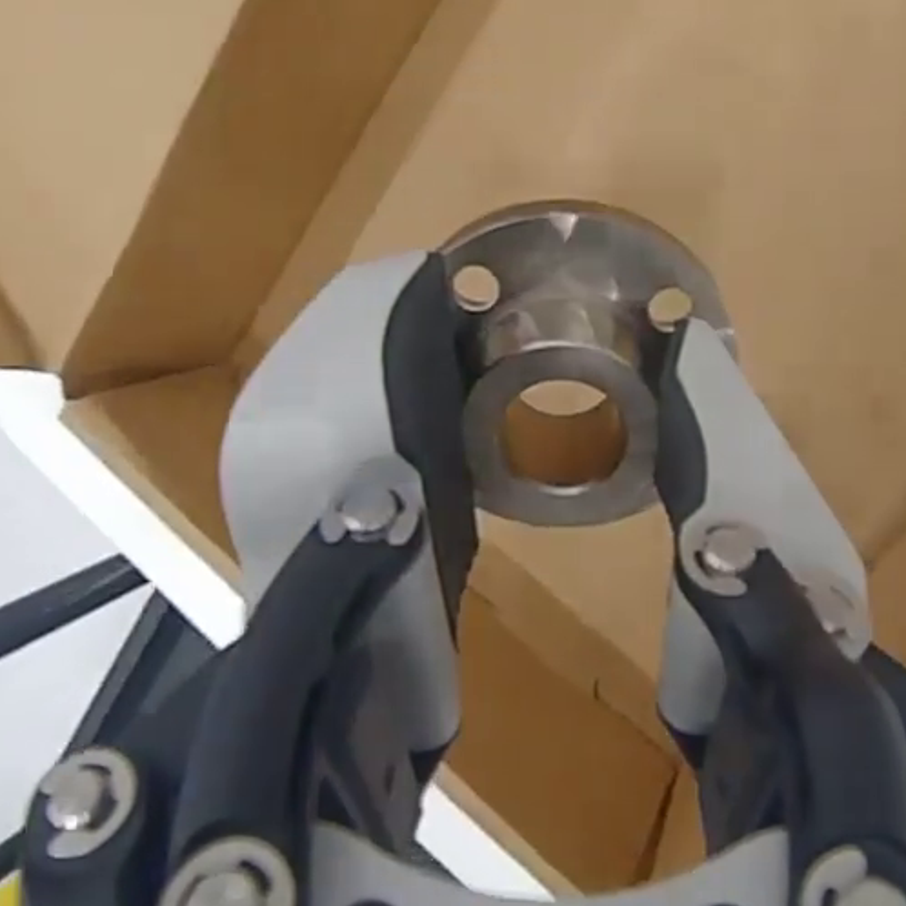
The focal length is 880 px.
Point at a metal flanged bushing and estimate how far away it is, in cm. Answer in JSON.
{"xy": [572, 297], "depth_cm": 13.2}
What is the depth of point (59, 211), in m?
0.236
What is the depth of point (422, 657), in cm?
9.5
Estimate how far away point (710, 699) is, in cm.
9.1
